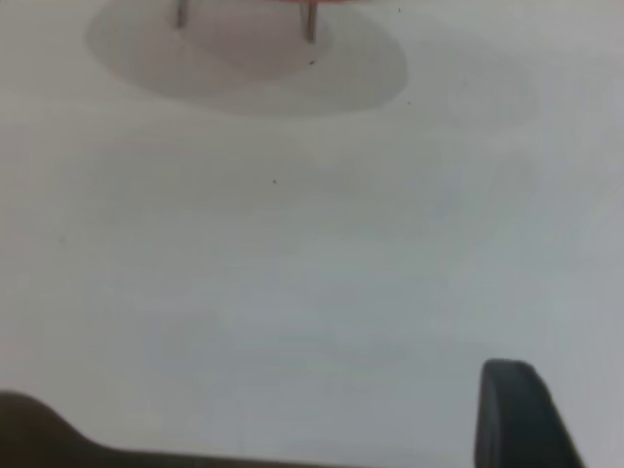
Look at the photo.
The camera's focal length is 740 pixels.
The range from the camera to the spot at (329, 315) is 421 mm.
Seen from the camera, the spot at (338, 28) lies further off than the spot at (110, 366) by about 79 mm.
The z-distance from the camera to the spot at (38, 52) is 473 mm.
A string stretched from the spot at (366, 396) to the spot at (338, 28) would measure 237 mm.
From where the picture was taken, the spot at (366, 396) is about 407 mm away.
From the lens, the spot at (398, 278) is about 430 mm away.
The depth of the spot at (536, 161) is 459 mm.
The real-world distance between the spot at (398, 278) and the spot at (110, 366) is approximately 168 mm.
